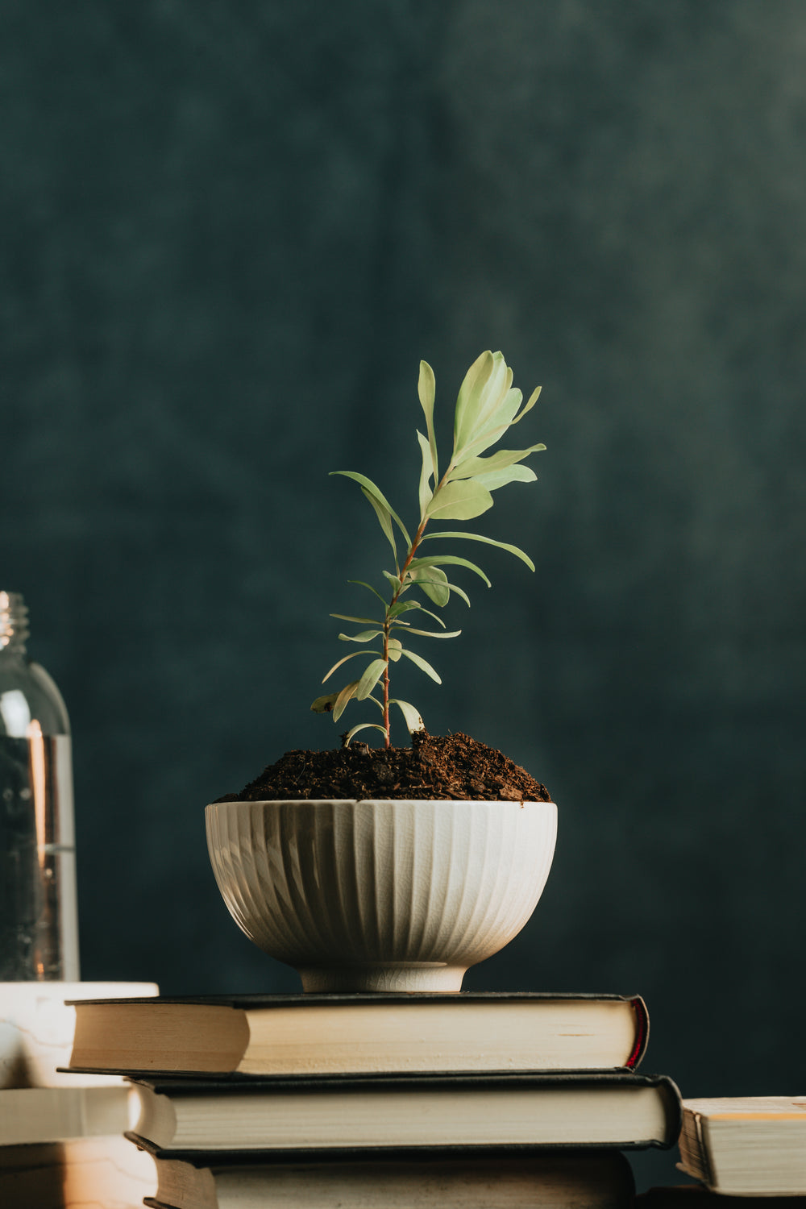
Input: Can you estimate how wide the green seedling actually is? (in cm) Digits only.
Output: 9
Input: Need to know how long the plant stem is before moving on. (in cm) Digits only.
Output: 11
Input: What's the depth to the green seedling? (in cm) Digits only.
Output: 75
Input: which is bigger between the closed book located at (360, 1035) and the green seedling
Output: closed book
Input: How long do you think the potted plant is? (in cm) Digits only.
Output: 24
Input: Estimate the actual length of the white ceramic bowl. (in cm) Digits only.
Output: 12
